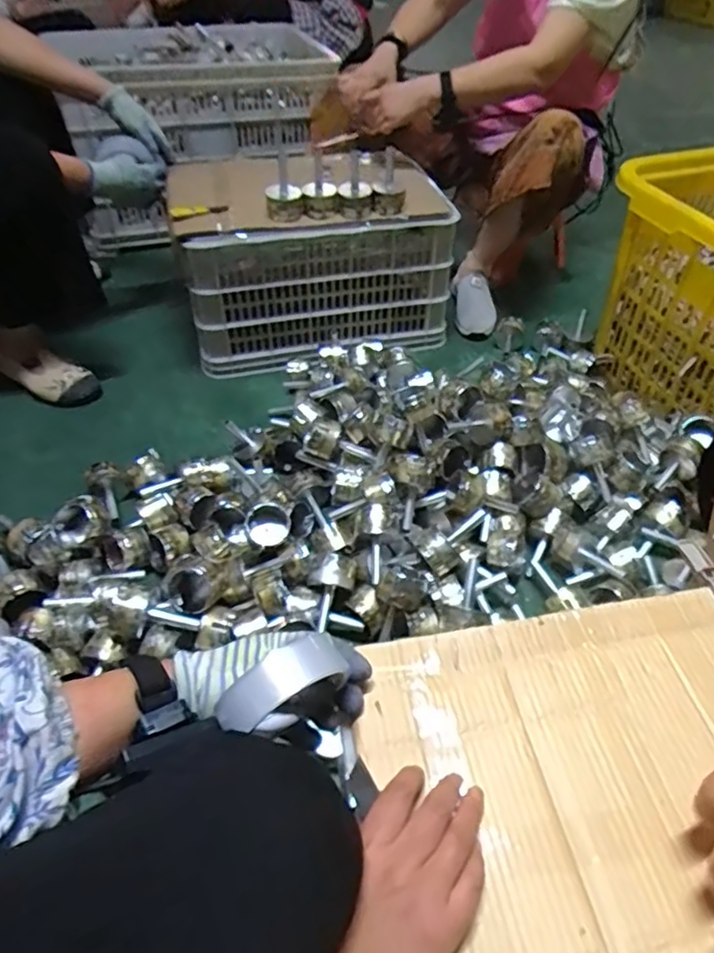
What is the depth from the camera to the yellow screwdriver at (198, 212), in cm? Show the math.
Edges: (168, 213), (228, 210)
True size across the view ~ 10.7 cm
Size in pixels = sqrt((228 - 168)**2 + (213 - 210)**2) = 60 px
Focal length ~ 600 px
Depth = focal length * true size / size in pixels = 600 * 10.7 / 60 = 107.0 cm
